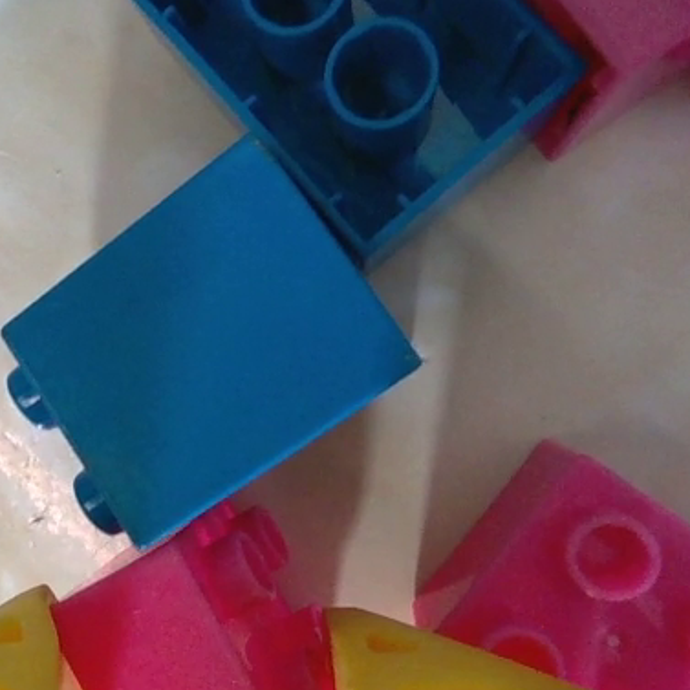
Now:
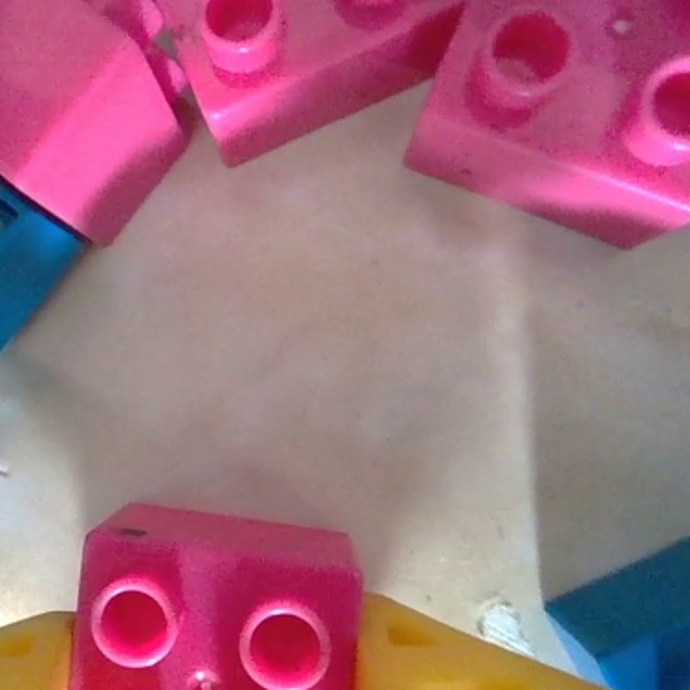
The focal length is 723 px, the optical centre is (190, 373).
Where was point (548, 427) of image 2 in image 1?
out of view
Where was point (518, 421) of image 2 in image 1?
out of view
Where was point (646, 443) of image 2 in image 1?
out of view
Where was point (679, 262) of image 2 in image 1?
out of view
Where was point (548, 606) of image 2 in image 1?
out of view
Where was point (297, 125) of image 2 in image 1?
out of view
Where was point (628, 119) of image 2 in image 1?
out of view
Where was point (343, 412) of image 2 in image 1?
out of view
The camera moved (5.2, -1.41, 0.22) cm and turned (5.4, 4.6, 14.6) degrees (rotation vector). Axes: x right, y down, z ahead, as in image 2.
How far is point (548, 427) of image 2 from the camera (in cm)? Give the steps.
In image 1: out of view, so can't triangulate
Depth by eye ≈ 9.3 cm
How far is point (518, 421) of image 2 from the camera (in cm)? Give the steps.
In image 1: out of view, so can't triangulate
Depth by eye ≈ 9.3 cm
